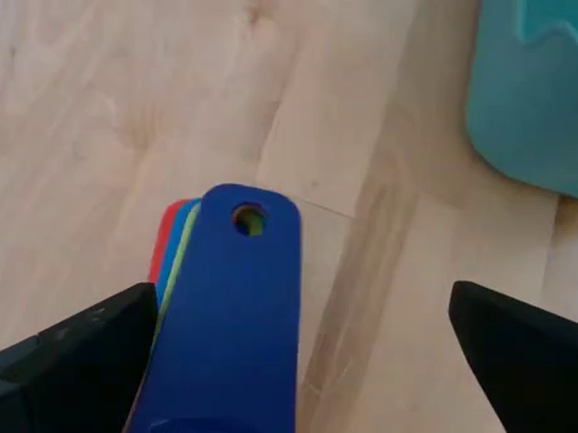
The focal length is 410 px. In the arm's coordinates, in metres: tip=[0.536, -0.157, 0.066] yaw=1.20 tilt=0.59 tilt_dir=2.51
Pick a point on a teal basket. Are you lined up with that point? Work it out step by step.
Teal basket: at (567, 107)
Where the gripper would land: (302, 302)
Error right in the picture ~ 0.088 m
Error up in the picture ~ 0.062 m
Picture right, in the arm's axes = (cos(yaw), sin(yaw)) = (cos(1.20), sin(1.20)) = (0.362, 0.932)
Picture up, in the arm's axes = (-sin(yaw), cos(yaw)) = (-0.932, 0.362)
Move = error right * picture right + error up * picture up = 0.088 * (0.362, 0.932) + 0.062 * (-0.932, 0.362) = (-0.026, 0.104) m
Target = tip + move = (0.536, -0.157) + (-0.026, 0.104) = (0.510, -0.053) m
Distance to move = sqrt((-0.026)**2 + 0.104**2) = 0.107 m
Lined up (within 0.02 m)? 0.107 >= 0.02, so no
